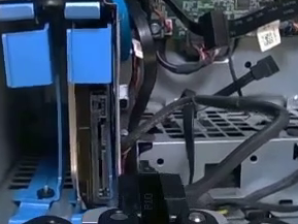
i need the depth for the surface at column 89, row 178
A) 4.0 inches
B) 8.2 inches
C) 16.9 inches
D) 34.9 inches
B
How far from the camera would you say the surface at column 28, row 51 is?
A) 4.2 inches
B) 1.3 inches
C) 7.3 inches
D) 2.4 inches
C
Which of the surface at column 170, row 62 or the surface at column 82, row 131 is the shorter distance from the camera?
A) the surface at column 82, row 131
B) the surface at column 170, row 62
A
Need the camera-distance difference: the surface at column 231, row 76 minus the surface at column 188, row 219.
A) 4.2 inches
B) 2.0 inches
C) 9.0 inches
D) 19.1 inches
C
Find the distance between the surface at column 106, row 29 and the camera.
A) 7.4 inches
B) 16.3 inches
A
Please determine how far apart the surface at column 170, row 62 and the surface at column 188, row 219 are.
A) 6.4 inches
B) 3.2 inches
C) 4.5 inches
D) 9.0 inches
D
